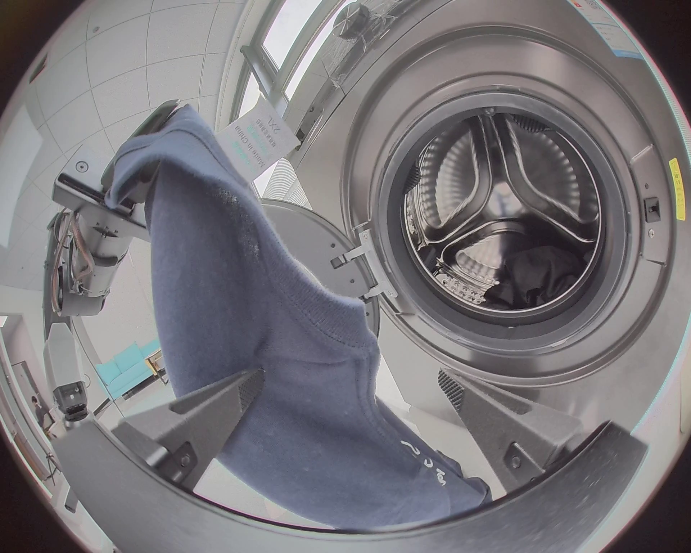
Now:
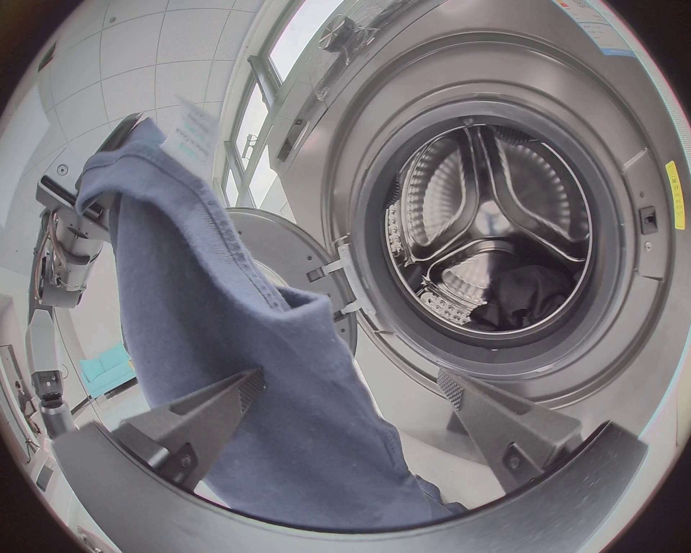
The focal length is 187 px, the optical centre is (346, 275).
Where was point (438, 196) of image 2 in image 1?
[449, 177]
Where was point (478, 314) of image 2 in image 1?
[494, 294]
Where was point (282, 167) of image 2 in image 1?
[296, 157]
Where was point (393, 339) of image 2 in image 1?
[414, 320]
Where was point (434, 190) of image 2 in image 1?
[444, 172]
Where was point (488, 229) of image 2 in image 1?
[500, 210]
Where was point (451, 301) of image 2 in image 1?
[465, 282]
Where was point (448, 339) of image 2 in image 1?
[467, 318]
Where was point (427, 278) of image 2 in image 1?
[440, 259]
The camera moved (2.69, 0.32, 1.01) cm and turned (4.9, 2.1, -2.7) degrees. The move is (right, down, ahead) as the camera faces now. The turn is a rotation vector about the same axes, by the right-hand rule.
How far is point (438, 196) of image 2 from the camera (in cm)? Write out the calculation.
In image 1: (449, 177)
Lens distortion: too large to triangulate
Depth by eye: about 42.6 cm
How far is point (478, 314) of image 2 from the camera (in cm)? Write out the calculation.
In image 1: (494, 294)
Lens distortion: too large to triangulate
Depth by eye: about 33.0 cm
